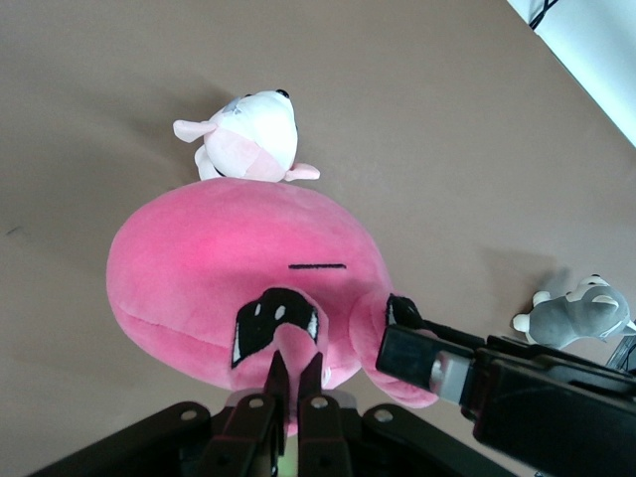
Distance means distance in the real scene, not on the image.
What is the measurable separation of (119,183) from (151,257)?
1.210 feet

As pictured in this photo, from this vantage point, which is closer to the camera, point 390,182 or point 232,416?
point 232,416

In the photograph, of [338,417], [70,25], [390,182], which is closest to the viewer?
[338,417]

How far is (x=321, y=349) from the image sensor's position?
0.161m

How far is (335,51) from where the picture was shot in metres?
0.564

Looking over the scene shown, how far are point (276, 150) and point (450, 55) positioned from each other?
0.394m

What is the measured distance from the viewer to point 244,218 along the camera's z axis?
20.9 cm

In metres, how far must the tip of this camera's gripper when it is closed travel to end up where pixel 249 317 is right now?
0.036

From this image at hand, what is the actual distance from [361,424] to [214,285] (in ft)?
0.366

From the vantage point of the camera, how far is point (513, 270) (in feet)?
2.668

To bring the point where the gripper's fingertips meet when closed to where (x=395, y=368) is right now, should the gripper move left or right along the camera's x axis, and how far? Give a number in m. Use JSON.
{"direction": "right", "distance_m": 0.044}

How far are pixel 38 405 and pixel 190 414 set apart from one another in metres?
0.606

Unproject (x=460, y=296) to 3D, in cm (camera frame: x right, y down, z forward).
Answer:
(28.3, 10.9, 78.0)

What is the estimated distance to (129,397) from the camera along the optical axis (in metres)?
0.594

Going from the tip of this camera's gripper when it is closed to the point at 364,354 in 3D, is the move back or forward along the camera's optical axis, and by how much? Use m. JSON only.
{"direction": "forward", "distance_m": 0.025}

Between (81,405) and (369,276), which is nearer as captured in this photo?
(369,276)

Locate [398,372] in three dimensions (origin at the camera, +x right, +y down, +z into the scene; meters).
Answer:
(0.036, 0.059, 0.176)

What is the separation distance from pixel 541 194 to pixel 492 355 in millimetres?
738

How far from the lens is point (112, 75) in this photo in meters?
0.477

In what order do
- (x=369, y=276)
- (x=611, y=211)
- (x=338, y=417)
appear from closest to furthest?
1. (x=338, y=417)
2. (x=369, y=276)
3. (x=611, y=211)

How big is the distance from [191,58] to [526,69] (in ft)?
1.887

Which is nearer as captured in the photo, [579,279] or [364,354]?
[364,354]

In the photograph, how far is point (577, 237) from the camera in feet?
2.807

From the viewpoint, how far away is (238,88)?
0.532 m

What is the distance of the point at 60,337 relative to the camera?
53.6 cm

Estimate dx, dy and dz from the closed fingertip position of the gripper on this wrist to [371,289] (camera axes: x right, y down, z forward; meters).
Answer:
(0.037, -0.037, 0.042)

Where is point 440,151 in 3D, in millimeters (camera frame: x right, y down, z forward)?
(209, -159, 671)
